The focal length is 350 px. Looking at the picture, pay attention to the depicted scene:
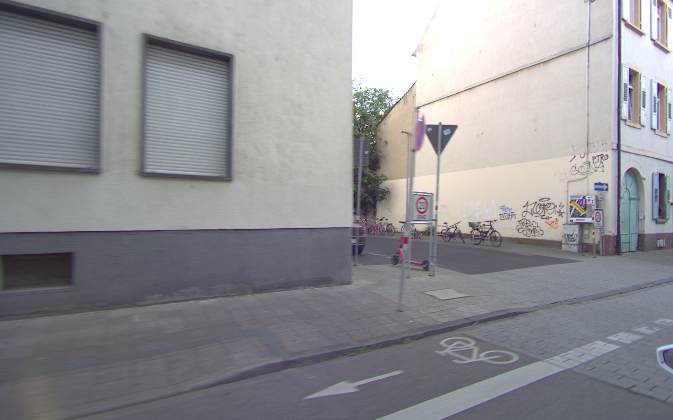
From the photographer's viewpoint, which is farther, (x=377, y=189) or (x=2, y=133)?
(x=377, y=189)

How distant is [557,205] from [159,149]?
15.2 m

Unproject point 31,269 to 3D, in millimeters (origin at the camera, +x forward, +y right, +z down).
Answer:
(4674, -4167, 738)

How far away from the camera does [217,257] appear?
573 cm

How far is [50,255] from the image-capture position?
15.8 feet

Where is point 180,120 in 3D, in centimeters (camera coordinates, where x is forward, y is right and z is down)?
(553, -254, -141)

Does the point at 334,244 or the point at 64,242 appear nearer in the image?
the point at 64,242

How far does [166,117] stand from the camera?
214 inches

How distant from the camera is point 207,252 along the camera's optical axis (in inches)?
222

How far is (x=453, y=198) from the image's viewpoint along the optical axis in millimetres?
19350

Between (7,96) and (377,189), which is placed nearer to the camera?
(7,96)

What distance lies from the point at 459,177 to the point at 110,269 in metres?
17.4

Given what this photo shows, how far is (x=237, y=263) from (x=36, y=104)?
11.4ft

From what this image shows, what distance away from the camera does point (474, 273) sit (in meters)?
8.64

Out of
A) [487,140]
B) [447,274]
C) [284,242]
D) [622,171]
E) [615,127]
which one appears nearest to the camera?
[284,242]

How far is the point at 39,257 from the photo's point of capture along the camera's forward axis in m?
4.74

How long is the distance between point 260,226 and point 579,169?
13.7m

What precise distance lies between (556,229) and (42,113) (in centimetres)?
1673

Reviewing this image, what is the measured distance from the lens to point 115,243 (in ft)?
16.4

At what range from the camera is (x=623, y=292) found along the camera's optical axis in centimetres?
720

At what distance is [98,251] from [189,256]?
1.20 m

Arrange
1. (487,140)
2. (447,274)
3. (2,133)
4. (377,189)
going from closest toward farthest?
(2,133), (447,274), (487,140), (377,189)

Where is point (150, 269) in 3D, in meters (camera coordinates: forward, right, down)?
(5.21, -2.85, 0.82)
